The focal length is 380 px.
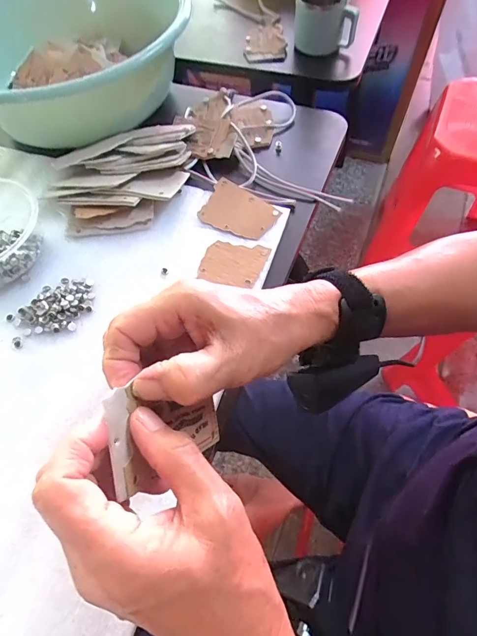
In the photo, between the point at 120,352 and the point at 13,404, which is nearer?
the point at 120,352

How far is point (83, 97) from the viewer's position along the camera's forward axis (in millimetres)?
387

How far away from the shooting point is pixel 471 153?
0.806 m

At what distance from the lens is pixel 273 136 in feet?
1.477

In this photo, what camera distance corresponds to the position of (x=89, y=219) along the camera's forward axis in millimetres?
373

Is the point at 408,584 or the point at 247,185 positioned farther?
the point at 247,185

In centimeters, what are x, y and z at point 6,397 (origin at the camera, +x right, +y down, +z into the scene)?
(-18.4, 6.3, 30.1)

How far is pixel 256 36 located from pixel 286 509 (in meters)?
0.799

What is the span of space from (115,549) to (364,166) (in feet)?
5.713

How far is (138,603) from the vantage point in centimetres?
14.5

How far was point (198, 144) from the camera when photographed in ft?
1.430

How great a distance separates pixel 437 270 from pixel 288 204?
0.173 metres

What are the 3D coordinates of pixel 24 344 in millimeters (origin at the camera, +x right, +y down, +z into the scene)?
(-180, 22, 320)

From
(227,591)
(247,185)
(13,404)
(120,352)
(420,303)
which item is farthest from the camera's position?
(247,185)

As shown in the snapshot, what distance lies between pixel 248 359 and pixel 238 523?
7.7cm

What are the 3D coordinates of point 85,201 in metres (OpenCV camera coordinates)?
(-0.152, -0.116, 0.377)

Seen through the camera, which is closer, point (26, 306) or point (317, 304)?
point (317, 304)

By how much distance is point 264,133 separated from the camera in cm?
44.5

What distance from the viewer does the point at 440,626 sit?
0.289 meters

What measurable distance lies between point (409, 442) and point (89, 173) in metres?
0.466

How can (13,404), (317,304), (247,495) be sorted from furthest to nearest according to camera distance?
1. (247,495)
2. (13,404)
3. (317,304)

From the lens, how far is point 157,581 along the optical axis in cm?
14.6

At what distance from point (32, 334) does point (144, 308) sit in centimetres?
17.2
